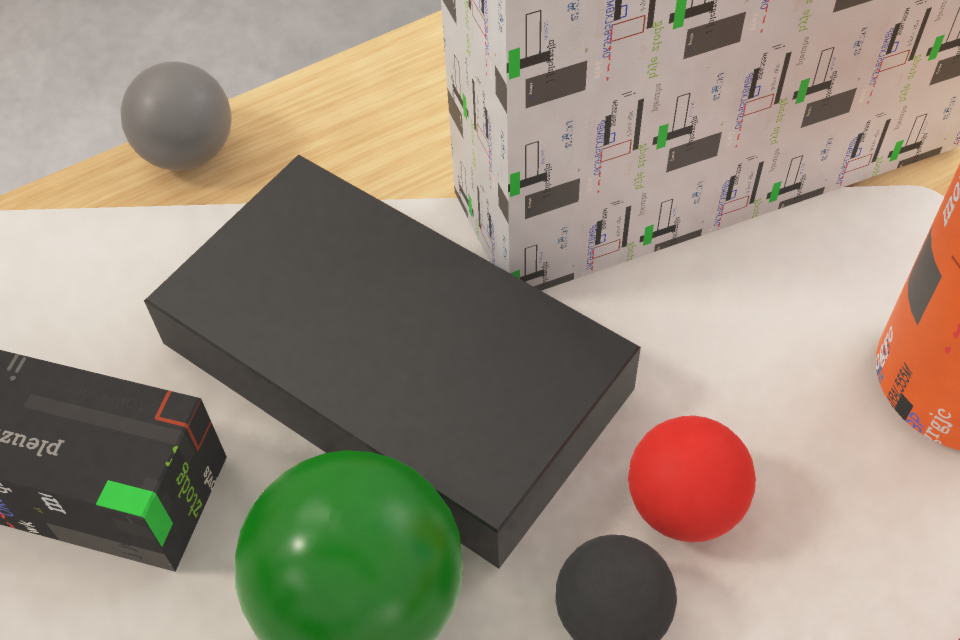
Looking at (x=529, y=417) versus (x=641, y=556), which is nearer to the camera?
(x=641, y=556)

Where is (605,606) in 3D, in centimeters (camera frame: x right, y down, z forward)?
(3.6, 8.2, 34.2)

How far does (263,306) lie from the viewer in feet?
1.34

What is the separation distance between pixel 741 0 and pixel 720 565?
0.18m

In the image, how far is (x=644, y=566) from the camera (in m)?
0.35

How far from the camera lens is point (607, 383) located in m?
0.39

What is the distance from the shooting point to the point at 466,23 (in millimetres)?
371

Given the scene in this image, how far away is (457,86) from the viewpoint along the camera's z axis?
410mm

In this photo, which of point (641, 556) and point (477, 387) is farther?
point (477, 387)

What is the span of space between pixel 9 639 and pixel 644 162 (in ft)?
0.85

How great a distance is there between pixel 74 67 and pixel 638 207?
3.709ft

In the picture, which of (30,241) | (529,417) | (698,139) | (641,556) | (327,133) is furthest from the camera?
(327,133)

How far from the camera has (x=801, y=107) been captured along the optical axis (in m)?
0.42

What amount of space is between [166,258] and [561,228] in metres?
0.15

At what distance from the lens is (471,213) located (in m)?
0.46

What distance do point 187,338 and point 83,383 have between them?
4.4 cm

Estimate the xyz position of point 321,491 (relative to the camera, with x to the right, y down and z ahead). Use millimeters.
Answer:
(-44, 47, 330)

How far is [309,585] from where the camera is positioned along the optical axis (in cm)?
31.9

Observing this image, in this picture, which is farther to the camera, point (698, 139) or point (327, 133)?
point (327, 133)

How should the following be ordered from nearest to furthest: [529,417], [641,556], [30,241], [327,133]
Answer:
1. [641,556]
2. [529,417]
3. [30,241]
4. [327,133]

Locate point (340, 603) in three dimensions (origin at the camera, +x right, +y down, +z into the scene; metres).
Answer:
(-0.037, 0.076, 0.319)

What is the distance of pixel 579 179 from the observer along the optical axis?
40.0 centimetres

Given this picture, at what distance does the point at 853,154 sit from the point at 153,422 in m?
0.27
